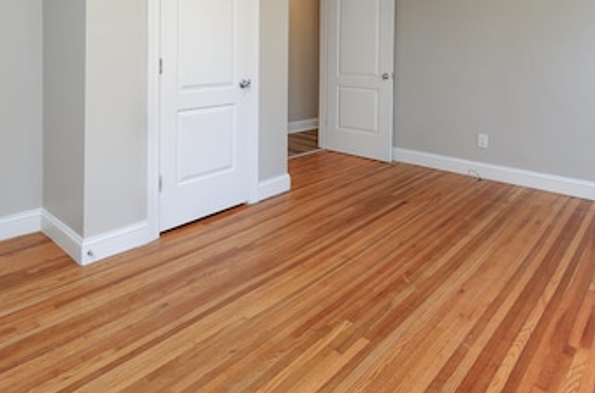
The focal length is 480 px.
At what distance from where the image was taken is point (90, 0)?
8.05 feet

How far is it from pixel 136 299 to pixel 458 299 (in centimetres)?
157

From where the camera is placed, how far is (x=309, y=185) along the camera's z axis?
14.2 feet

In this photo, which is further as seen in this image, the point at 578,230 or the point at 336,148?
the point at 336,148

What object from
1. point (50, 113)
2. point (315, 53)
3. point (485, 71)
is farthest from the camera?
point (315, 53)

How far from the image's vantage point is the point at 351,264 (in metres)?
2.79

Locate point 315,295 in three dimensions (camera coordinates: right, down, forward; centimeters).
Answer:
(8, 48, 243)

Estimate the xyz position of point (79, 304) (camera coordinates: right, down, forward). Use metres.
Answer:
(-1.03, 0.50, 2.28)

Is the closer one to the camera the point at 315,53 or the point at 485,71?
the point at 485,71

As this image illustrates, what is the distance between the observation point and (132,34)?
269 cm

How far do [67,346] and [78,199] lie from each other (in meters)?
1.01

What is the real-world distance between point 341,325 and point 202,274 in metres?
0.84

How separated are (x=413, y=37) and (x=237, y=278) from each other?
11.2 feet

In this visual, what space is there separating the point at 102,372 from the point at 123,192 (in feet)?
4.16

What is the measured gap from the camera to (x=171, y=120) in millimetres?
3045

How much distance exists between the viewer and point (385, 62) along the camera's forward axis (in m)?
5.00

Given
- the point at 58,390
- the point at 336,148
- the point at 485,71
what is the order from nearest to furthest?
the point at 58,390, the point at 485,71, the point at 336,148

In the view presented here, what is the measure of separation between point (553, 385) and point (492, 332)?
344 millimetres

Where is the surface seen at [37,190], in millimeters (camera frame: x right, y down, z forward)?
(-1700, -48, 3057)

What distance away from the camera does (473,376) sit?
1.88m

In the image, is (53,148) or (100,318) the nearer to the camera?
(100,318)

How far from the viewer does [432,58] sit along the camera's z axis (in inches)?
188

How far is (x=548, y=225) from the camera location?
3492 millimetres
